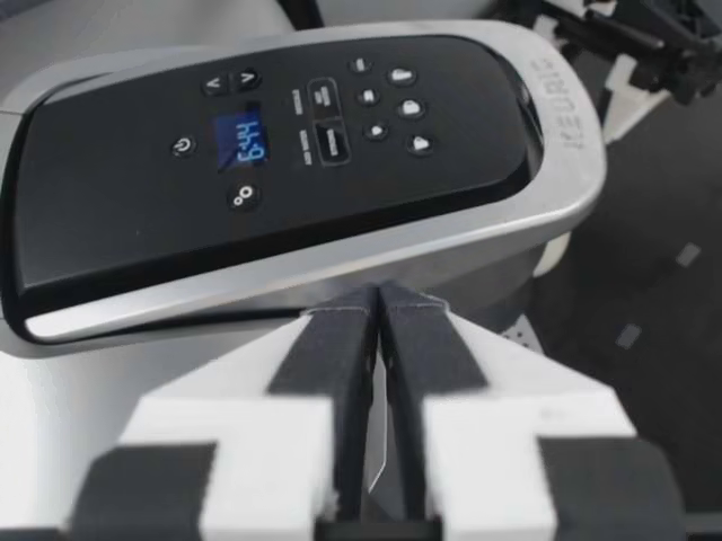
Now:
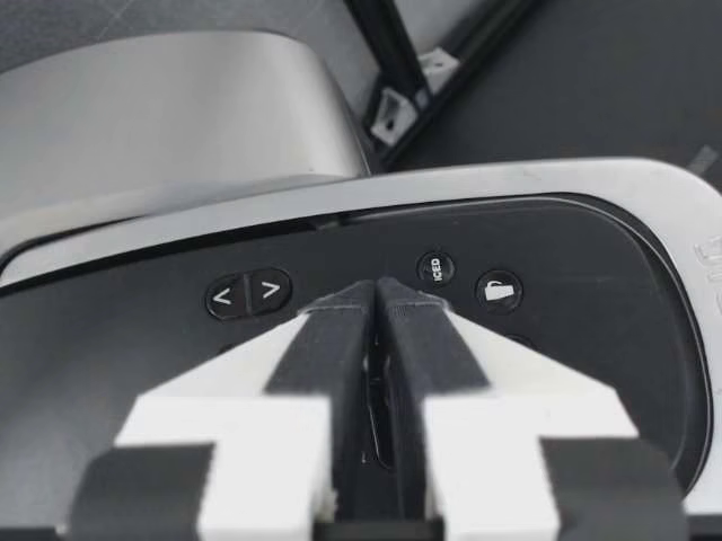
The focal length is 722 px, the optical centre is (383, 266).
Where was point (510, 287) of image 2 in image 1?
[409, 74]
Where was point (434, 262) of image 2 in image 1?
[359, 60]
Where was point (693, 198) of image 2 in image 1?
[528, 39]
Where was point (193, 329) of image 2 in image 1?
[191, 103]
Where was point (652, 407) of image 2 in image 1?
[503, 134]
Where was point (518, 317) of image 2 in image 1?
[414, 88]
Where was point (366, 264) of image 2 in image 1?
[313, 64]
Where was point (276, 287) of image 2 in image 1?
[251, 76]
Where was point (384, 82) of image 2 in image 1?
hidden
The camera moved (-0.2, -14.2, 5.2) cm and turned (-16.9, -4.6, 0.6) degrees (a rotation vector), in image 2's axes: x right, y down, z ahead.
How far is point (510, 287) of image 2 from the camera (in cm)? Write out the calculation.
In image 1: (409, 74)
Lens distortion: small
Corrected for the turn = (409, 74) rotated by (16.9, 4.6, -0.6) degrees = (472, -185)
Parallax in y = -185 − 287 = -472 px
Pixels from centre = -185 − 266 = -451 px
Depth = (focal length × move down − pixels from centre × move ahead) / parallax = (722 × (-14.2) − (-451) × 5.2) / (-472) = (-10252.4 − (-2345.2)) / (-472) = -7907.2 / (-472) = 16.8 cm
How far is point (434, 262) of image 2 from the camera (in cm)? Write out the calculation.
In image 1: (359, 60)
Lens distortion: small
Corrected for the turn = (359, 60) rotated by (16.9, 4.6, -0.6) degrees = (414, -200)
Parallax in y = -200 − 262 = -462 px
Pixels from centre = -200 − 266 = -466 px
Depth = (focal length × move down − pixels from centre × move ahead) / parallax = (722 × (-14.2) − (-466) × 5.2) / (-462) = (-10252.4 − (-2423.2)) / (-462) = -7829.2 / (-462) = 16.9 cm
